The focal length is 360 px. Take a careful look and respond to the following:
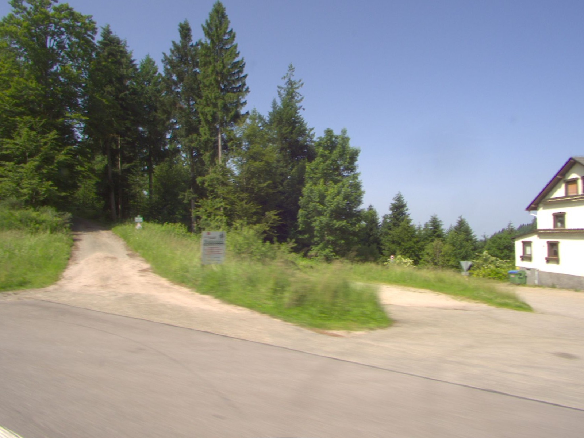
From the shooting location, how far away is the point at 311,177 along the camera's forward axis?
3584 cm

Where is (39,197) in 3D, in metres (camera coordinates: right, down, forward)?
(-22.54, -1.85, 31.56)

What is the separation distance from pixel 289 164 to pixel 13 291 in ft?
154

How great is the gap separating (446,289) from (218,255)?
647 inches

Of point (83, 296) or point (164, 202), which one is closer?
point (83, 296)

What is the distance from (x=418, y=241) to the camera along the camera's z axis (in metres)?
62.9

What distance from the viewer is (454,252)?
57778 mm

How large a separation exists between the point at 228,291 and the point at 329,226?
81.5 ft

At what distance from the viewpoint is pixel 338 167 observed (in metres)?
36.1

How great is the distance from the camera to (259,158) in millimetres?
34197

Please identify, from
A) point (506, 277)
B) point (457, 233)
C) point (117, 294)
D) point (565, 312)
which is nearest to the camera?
point (117, 294)

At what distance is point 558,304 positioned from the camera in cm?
2206

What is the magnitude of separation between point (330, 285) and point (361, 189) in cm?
3083

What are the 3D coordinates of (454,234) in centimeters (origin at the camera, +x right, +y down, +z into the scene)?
(2628, 238, 5829)

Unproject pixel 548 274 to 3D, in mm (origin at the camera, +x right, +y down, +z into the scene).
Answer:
(23299, 4831, 33009)

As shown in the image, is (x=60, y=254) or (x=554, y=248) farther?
(x=554, y=248)

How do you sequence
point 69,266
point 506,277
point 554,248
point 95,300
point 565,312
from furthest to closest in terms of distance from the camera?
1. point 506,277
2. point 554,248
3. point 565,312
4. point 69,266
5. point 95,300

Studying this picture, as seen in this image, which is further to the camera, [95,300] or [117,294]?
[117,294]

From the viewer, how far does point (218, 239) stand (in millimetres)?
13402

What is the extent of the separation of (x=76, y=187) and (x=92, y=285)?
29.7 meters

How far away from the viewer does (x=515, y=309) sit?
61.5ft

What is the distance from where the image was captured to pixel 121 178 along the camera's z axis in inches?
1878

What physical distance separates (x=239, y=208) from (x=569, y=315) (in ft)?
81.2
